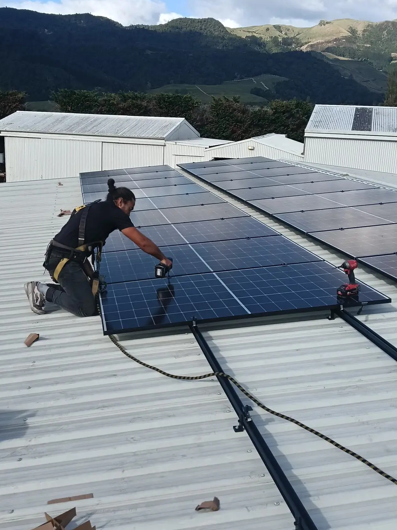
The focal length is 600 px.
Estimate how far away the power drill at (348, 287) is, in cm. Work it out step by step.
Endpoints: (351, 259), (354, 300)
Real span ~ 28.4 cm
Apparent span = sqrt((354 - 351)**2 + (300 - 259)**2) = 41 px
Distance from the camera = focal length * real span / apparent span = 600 * 28.4 / 41 = 415.6 cm
